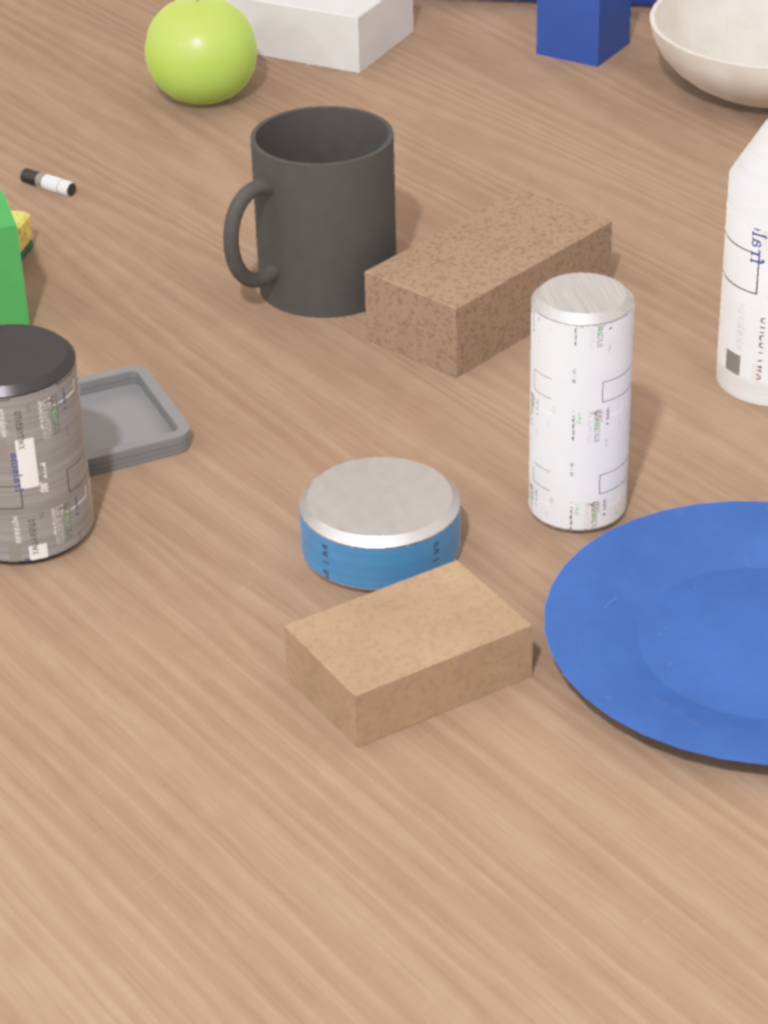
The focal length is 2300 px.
Which has the lower depth value, the can at pixel x=379, y=522 or the box at pixel x=480, y=280?
A: the box
B: the can
B: the can
Next, the distance between the battery at pixel x=48, y=182 and the can at pixel x=379, y=522.
A: 1.7 feet
B: 0.7 feet
C: 0.5 feet
D: 1.1 feet
A: 1.7 feet
I'd like to know how much farther the spot at pixel x=407, y=165 is than the spot at pixel x=520, y=293 from where the camera is.
A: 0.3 feet
B: 0.8 feet
B: 0.8 feet
Could you estimate how far the spot at pixel x=728, y=220 is from the camera?
A: 7.5 feet
B: 22.4 feet
C: 4.3 feet
D: 12.9 feet
C: 4.3 feet
Please compare the spot at pixel x=358, y=631 and the battery at pixel x=48, y=182 and say which is nearer to the camera.
A: the spot at pixel x=358, y=631
B: the battery at pixel x=48, y=182
A: the spot at pixel x=358, y=631
I want to know how far the tray at pixel x=129, y=420 is from the camera.
A: 4.4 feet
B: 8.0 feet
C: 14.6 feet
A: 4.4 feet
